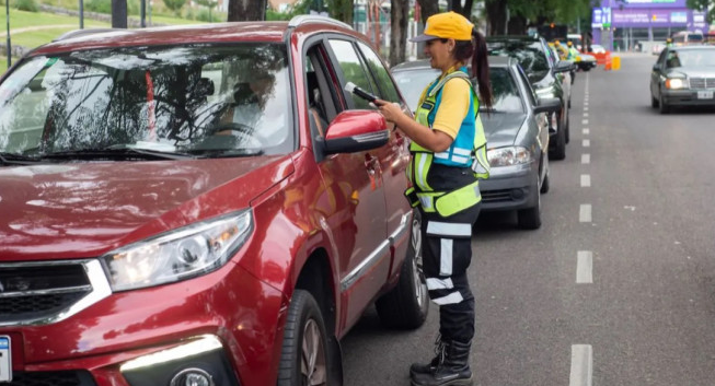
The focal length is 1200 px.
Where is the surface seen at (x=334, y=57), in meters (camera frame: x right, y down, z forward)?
(-0.11, -0.67, 5.93)

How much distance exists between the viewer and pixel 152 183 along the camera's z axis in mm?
4336

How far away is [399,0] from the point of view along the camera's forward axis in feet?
93.7

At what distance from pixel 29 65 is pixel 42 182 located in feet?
4.45

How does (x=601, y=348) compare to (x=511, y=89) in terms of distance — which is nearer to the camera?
(x=601, y=348)

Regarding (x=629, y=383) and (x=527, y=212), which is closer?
(x=629, y=383)

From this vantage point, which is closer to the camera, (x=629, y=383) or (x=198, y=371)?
(x=198, y=371)

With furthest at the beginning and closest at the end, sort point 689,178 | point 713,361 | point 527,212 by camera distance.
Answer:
point 689,178
point 527,212
point 713,361

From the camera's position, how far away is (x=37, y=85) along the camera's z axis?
18.2 ft

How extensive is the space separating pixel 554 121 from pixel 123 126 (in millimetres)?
12094

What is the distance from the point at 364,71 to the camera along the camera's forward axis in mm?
6503

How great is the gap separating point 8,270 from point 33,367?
1.05 feet

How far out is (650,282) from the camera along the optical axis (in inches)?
329

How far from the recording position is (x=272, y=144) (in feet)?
16.1

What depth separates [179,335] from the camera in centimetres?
375

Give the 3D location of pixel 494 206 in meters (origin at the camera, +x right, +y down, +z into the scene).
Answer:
(1.19, 0.11, 10.48)

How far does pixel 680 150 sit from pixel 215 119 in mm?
14073

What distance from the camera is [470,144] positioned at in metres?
5.70

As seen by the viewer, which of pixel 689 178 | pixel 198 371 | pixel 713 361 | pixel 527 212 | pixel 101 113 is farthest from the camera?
pixel 689 178

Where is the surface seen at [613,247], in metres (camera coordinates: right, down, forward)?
(2.10, 0.45, 9.82)

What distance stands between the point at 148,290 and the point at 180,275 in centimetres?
12

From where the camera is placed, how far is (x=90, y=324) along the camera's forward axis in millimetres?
3686

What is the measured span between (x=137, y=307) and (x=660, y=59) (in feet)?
84.0
